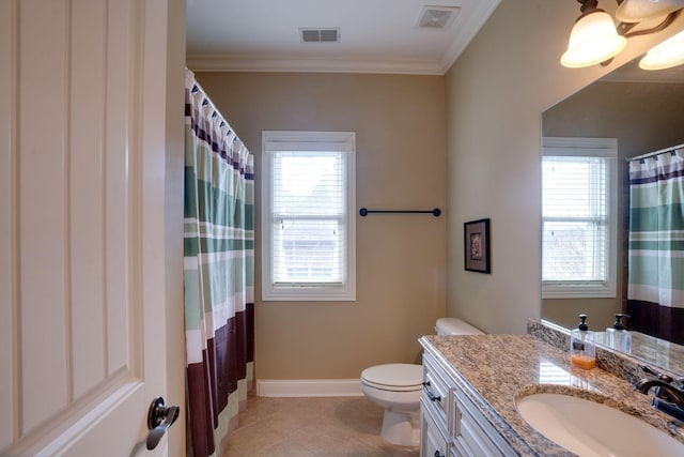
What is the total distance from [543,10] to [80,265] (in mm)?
1980

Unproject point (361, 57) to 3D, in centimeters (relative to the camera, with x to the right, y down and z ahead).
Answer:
(16, -135, 263)

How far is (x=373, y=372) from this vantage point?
2146 millimetres

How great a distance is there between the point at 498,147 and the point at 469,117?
0.49 meters

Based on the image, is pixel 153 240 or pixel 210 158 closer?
pixel 153 240

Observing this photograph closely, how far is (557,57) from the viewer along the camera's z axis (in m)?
1.45

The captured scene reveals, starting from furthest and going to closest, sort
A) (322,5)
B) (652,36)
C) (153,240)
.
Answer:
(322,5) → (652,36) → (153,240)

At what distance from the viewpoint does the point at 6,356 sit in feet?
1.40

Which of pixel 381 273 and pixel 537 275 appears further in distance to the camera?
pixel 381 273

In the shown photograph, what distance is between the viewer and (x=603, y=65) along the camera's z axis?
4.01ft

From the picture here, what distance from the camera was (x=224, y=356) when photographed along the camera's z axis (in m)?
1.99

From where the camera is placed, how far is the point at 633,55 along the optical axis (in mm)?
1114

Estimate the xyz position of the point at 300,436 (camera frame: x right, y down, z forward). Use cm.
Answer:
(-26, 133, 215)

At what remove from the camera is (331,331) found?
271cm

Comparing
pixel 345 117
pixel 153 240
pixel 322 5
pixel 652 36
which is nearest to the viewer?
pixel 153 240

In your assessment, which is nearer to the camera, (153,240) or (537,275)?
(153,240)

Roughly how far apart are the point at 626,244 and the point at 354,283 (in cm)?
183

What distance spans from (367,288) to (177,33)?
2063mm

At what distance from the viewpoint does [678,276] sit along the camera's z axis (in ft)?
3.15

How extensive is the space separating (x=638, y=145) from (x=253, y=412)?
104 inches

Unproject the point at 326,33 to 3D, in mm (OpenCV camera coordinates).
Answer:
(-109, -1367, 2348)

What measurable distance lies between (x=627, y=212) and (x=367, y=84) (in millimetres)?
2089

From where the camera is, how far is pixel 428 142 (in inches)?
108
